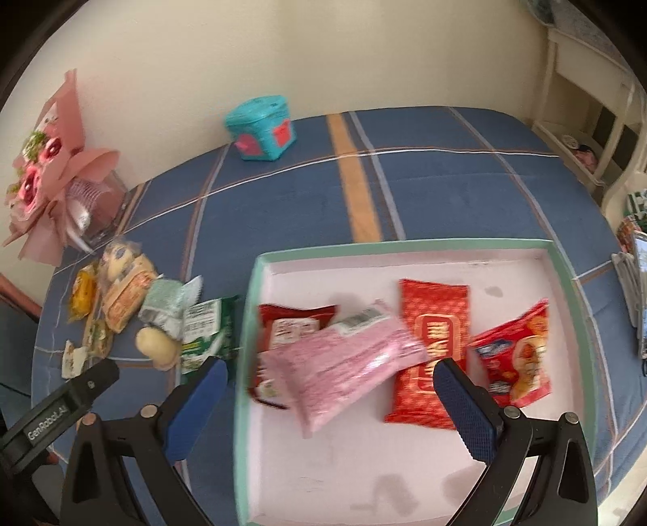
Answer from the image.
Prompt: Looking at this photo, what's the depth of the point at (257, 451), in m?
Response: About 0.160 m from the camera.

Prompt: How far back from the point at (208, 256) is the point at (368, 128) along the optical axis, in m?
Response: Approximately 0.074 m.

Prompt: How far does the camera sit from the point at (383, 194), in m?
Response: Its depth is about 0.260 m.

